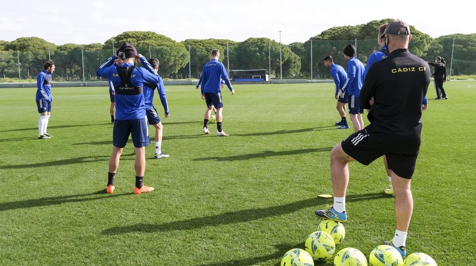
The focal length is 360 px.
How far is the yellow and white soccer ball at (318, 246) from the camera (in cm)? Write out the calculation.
Edges: (304, 246), (335, 246)
Real span ~ 28.9 cm
Apparent span = 335 - 304 = 31 px
Distance = focal length * real span / apparent span = 360 * 28.9 / 31 = 335.6 cm
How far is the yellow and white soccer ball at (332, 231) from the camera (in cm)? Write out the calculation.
Edges: (320, 222), (343, 240)
Real span ~ 29.6 cm
Apparent span = sqrt((343 - 320)**2 + (240 - 222)**2) = 29 px
Distance = focal length * real span / apparent span = 360 * 29.6 / 29 = 367.4 cm
